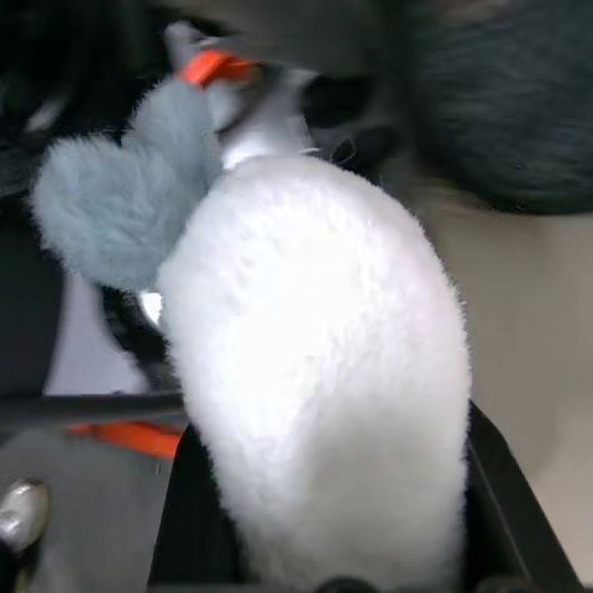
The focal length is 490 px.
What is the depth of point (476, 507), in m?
0.066
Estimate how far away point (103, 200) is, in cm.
7.2
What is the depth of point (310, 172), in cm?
6.3
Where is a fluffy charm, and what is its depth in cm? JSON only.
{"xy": [313, 318], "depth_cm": 5.9}
